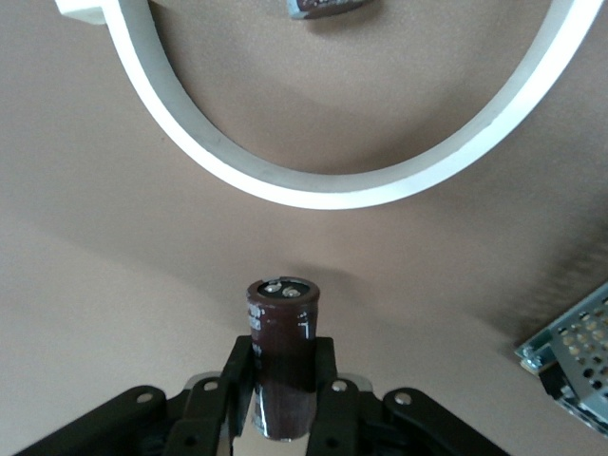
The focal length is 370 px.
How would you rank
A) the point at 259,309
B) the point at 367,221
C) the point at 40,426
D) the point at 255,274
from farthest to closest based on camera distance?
the point at 40,426 > the point at 255,274 > the point at 367,221 > the point at 259,309

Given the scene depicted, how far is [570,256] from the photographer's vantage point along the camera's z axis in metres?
0.151

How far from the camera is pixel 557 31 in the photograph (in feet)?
0.347

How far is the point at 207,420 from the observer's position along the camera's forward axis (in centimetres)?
9.4

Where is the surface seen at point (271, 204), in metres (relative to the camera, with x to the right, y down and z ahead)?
(-0.017, -0.013, 0.173)

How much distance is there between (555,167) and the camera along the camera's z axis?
0.458ft

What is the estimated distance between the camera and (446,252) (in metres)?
0.163

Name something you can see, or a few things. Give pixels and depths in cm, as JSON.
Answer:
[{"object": "dark brown capacitor", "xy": [283, 313], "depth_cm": 13.4}]

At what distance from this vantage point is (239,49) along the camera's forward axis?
14.9cm

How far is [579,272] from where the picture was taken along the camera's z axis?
0.153 metres

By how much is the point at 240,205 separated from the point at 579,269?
5.92 inches

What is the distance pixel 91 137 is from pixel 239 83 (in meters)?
0.084

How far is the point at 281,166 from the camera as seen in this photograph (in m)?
0.164

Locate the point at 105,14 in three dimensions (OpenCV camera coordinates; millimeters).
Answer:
(-72, -78, 131)

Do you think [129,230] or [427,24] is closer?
[427,24]

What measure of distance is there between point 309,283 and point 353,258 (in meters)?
0.032

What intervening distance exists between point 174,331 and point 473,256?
6.73 inches

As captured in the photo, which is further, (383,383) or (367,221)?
(383,383)
